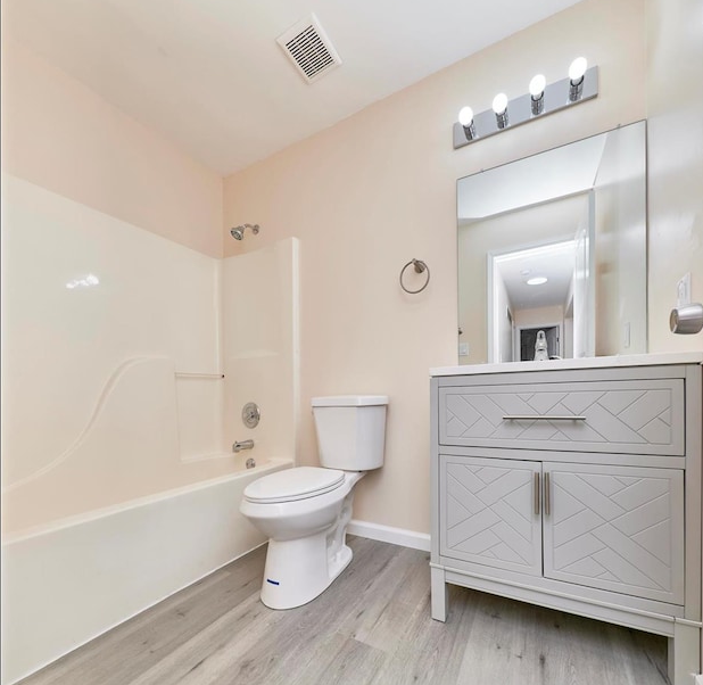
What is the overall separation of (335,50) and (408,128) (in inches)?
20.1

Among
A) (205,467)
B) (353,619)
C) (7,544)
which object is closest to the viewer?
(7,544)

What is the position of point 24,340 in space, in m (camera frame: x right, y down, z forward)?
(-1.46, -0.01, 1.59)

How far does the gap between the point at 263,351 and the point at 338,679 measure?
1.70 m

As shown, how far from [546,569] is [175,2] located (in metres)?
2.55

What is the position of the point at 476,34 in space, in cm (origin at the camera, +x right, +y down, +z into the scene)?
(59, -146, 164)

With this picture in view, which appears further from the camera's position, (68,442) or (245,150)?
(245,150)

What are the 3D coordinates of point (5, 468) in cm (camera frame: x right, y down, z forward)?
(-145, 52, 149)

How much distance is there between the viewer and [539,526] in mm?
1048

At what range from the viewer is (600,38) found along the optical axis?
4.75 feet

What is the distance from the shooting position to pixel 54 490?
1.62 meters

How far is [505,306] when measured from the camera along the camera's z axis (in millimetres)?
1616

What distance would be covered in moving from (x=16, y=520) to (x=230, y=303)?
5.07 ft

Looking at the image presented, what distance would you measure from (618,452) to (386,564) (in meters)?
1.11

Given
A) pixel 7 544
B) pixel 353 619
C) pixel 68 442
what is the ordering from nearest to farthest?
pixel 7 544
pixel 353 619
pixel 68 442

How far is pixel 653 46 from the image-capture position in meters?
1.28

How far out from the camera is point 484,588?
113cm

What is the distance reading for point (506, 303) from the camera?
5.28 feet

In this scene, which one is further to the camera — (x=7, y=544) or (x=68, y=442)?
(x=68, y=442)

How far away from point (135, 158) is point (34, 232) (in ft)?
2.67

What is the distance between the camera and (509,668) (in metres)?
0.99

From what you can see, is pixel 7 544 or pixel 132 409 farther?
pixel 132 409

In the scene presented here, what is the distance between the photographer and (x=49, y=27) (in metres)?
1.60
